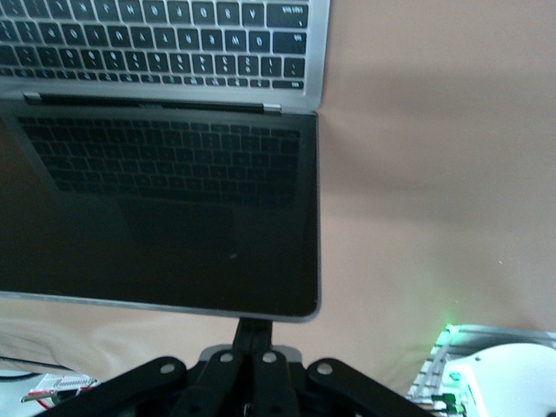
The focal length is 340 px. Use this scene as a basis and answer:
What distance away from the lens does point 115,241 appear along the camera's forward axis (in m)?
0.17

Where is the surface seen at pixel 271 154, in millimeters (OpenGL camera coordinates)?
(-6, 40, -240)

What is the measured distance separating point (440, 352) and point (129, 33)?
1.829ft

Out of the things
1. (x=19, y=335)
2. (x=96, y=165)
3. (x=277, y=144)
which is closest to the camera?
(x=96, y=165)

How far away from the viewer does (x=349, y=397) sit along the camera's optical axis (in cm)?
9.5

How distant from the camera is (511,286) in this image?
16.17 inches

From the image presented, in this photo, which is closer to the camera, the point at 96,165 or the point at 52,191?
the point at 52,191

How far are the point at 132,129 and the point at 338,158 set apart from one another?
0.18 meters

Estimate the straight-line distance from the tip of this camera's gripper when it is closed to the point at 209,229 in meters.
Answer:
0.06

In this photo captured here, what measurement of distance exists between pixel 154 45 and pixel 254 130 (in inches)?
4.23

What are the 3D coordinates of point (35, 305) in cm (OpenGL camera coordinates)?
(-36.5, -14.2, -49.6)

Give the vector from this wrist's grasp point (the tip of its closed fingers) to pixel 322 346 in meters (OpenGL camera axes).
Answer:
(0.076, -0.148, -0.347)

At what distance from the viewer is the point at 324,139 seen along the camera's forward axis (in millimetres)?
315

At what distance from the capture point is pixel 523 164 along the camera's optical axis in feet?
1.04

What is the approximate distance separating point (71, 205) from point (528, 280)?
47.8cm

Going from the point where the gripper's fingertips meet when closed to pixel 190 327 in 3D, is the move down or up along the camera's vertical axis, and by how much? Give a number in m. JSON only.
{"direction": "down", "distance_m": 0.116}

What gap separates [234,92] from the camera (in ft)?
0.95

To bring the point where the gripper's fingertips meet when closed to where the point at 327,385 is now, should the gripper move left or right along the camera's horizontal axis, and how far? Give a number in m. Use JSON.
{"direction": "right", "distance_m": 0.025}

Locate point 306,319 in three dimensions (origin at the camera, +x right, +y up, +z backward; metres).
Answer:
(0.011, -0.045, -0.140)

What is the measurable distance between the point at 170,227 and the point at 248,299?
62 mm

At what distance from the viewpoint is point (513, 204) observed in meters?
0.34

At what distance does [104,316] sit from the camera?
1.642ft

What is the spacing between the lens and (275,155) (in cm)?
23.8

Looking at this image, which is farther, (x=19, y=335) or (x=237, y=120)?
(x=19, y=335)

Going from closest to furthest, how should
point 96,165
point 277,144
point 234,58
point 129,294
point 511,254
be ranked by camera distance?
point 129,294, point 96,165, point 277,144, point 234,58, point 511,254

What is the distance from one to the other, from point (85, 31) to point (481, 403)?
61.0 cm

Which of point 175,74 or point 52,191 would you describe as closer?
point 52,191
